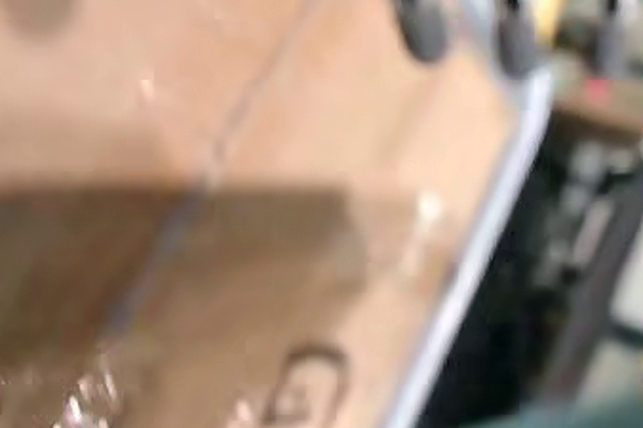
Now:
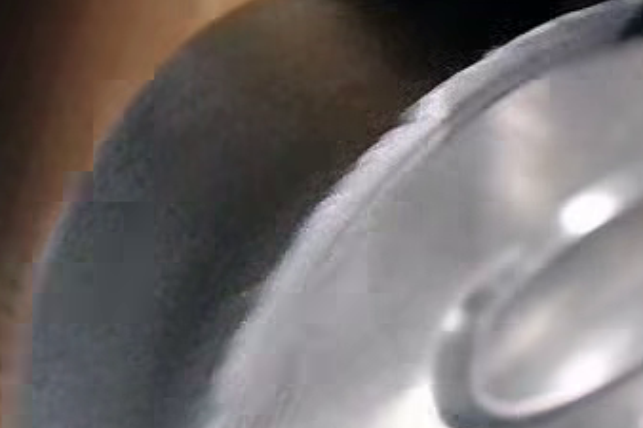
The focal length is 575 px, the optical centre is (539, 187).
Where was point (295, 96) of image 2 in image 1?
moved
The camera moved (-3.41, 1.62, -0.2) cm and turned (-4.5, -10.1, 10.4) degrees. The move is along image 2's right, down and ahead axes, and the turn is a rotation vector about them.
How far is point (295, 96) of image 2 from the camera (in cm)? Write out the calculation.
Same point in image 1: it moved, so can't triangulate
Estimated depth ≈ 7.5 cm
